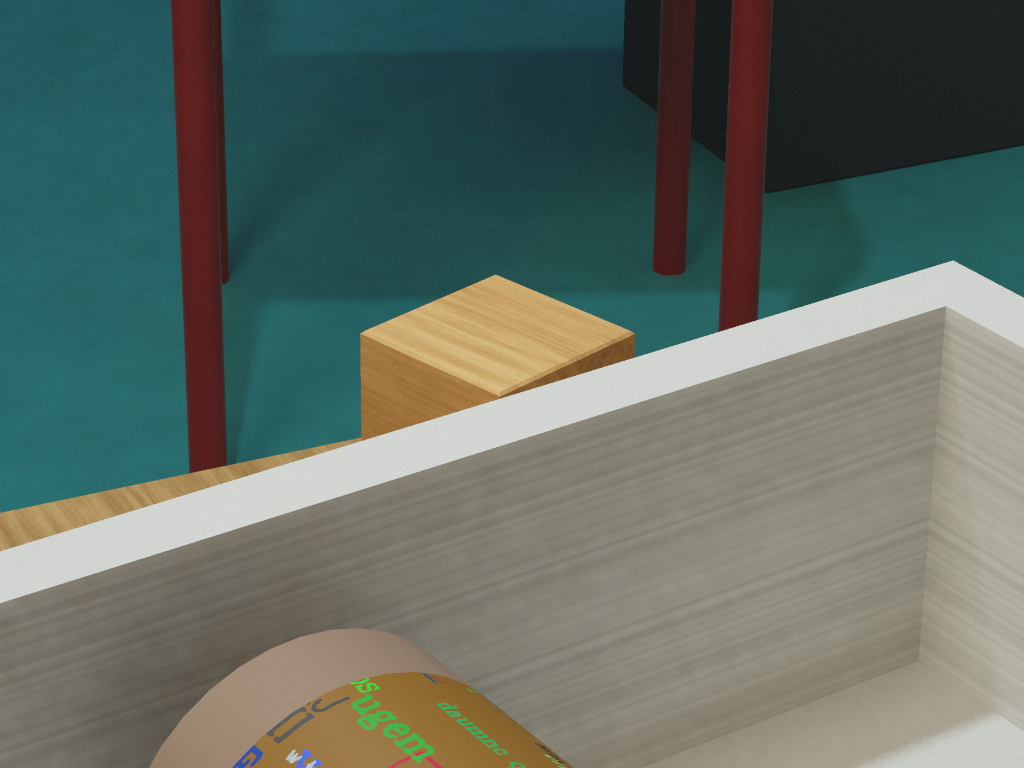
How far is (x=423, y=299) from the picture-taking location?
8.773 feet

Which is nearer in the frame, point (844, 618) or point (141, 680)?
point (141, 680)

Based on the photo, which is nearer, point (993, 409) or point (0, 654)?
point (0, 654)

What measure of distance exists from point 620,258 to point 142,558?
2272mm

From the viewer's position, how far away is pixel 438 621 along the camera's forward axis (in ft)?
1.724

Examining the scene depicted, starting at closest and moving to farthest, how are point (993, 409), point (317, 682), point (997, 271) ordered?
1. point (317, 682)
2. point (993, 409)
3. point (997, 271)

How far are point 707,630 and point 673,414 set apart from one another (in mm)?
45

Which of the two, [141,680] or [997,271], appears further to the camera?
[997,271]

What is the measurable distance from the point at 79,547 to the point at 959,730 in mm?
173

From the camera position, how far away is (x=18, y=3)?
3.279 metres

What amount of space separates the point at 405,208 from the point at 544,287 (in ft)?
0.649

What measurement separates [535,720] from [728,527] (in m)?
0.047

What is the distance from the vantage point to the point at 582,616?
54.4 cm

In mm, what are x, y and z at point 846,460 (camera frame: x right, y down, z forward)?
(58, 13, 567)

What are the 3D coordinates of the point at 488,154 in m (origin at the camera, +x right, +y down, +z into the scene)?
(-0.021, -0.207, 2.946)

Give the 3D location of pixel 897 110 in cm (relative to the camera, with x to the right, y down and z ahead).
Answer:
(34.1, -24.2, 289.2)

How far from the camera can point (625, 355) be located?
2.101ft

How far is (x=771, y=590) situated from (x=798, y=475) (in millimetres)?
22

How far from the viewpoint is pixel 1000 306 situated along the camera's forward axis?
56.6cm

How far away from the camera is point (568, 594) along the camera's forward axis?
0.540 meters

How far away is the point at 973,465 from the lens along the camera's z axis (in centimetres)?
57.1

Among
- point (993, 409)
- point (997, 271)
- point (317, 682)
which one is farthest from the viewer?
point (997, 271)

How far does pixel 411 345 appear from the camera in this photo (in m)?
0.633
